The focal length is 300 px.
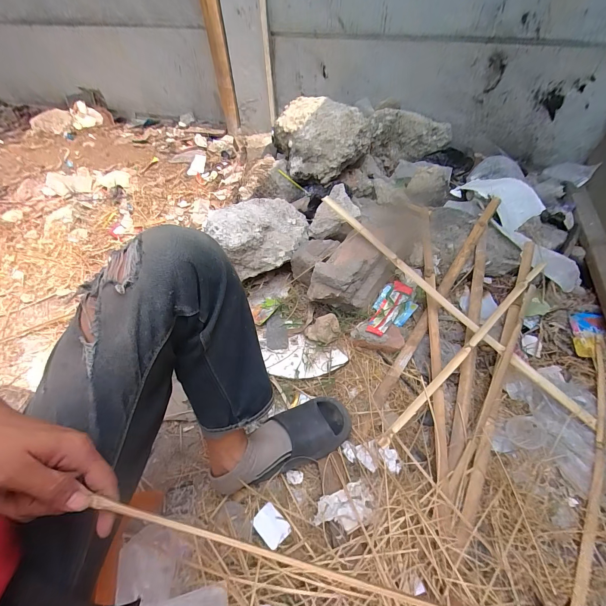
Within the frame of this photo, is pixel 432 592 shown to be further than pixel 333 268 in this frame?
No

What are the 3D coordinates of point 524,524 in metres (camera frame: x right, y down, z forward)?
(0.412, 0.412, 0.557)

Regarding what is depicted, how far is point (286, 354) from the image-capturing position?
82.8 cm

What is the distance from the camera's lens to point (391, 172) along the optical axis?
4.052 ft

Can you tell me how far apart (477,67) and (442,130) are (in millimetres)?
209

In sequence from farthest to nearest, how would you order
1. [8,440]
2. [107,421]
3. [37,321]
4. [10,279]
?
[10,279]
[37,321]
[107,421]
[8,440]

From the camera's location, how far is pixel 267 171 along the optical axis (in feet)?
3.723

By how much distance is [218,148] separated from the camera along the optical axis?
4.720 ft

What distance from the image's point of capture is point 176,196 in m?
1.252

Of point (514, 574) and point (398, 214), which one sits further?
point (398, 214)

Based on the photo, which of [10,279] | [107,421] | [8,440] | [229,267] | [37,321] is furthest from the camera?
[10,279]

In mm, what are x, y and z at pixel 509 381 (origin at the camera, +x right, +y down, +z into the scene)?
(495, 187, 716)

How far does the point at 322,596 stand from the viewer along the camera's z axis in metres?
0.505

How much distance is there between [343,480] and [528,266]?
31.53 inches

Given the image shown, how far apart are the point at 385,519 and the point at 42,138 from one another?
2.138 metres

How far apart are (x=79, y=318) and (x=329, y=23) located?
54.19 inches

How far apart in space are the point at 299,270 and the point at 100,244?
760 millimetres

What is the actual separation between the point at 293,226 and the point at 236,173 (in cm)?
52.7

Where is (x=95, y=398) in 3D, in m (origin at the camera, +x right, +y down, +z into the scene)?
(-0.222, 0.101, 0.319)

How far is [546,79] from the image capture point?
1.009 metres

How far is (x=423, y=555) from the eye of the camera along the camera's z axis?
1.723ft

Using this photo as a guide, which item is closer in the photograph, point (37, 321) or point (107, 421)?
point (107, 421)

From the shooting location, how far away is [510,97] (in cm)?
109.3
